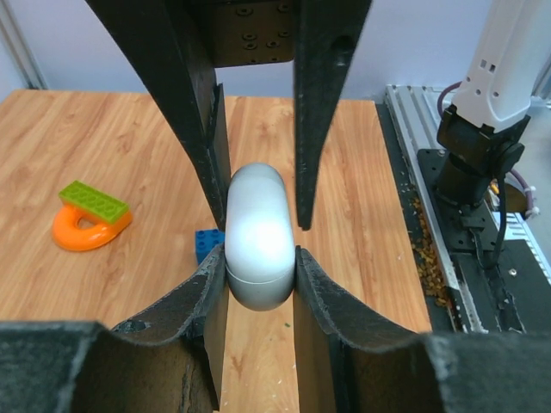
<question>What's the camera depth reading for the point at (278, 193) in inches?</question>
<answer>5.6 in, roughly.</answer>
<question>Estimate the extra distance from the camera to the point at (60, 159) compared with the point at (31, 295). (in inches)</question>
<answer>Something like 6.4 in.</answer>
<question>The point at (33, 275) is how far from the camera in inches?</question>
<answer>Roughly 17.0 in.</answer>
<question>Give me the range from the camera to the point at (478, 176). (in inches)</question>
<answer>About 18.7 in.</answer>
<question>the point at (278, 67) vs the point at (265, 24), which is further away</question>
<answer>The farther one is the point at (278, 67).</answer>
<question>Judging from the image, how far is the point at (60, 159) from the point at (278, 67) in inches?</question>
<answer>It comes to 16.5 in.</answer>
